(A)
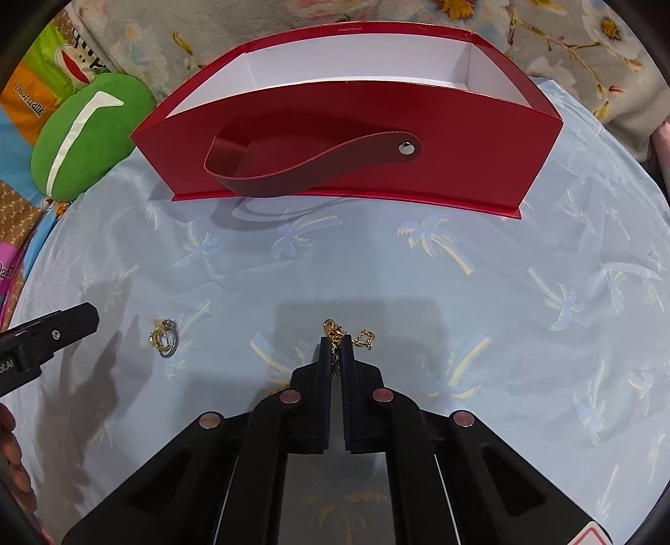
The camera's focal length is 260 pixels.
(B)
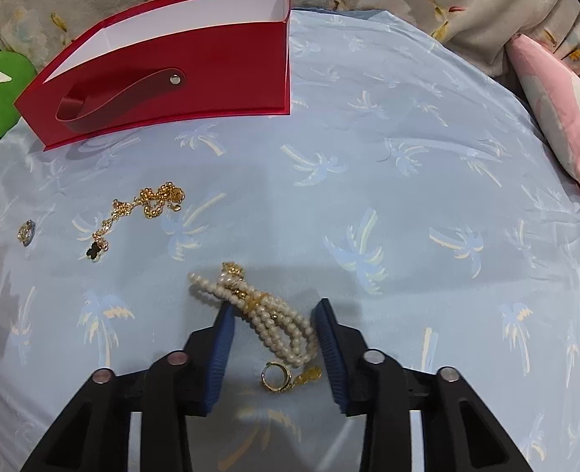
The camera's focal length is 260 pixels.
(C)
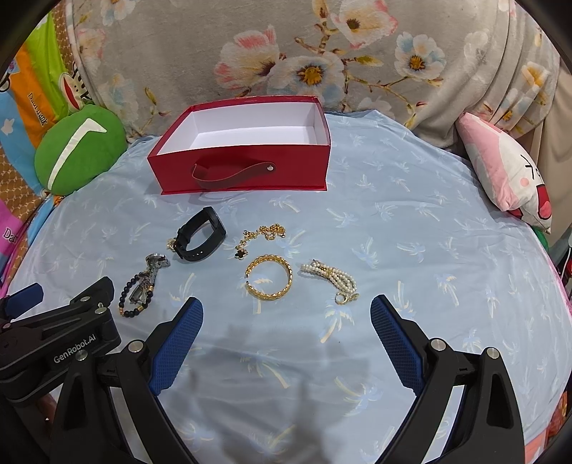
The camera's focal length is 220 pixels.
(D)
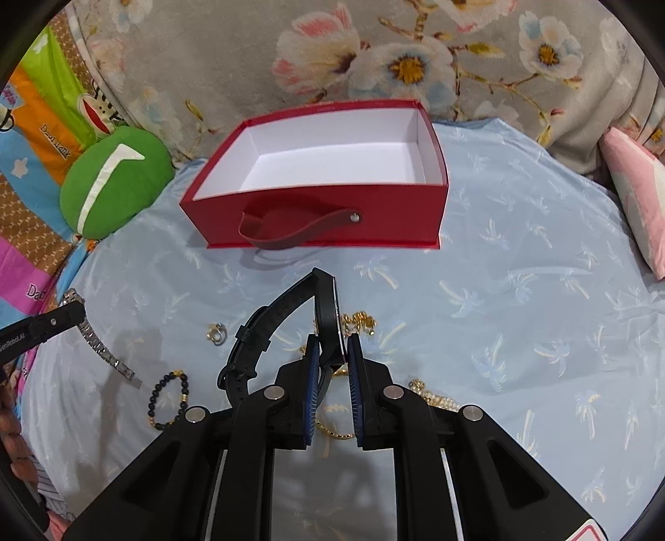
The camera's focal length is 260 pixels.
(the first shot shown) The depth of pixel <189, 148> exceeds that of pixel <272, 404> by 8.9 cm.
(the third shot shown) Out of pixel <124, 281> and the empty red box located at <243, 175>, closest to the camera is pixel <124, 281>.
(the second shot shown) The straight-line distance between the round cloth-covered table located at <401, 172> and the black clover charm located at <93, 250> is 23.4 cm.
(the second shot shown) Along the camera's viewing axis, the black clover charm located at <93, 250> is 14.2 cm out.
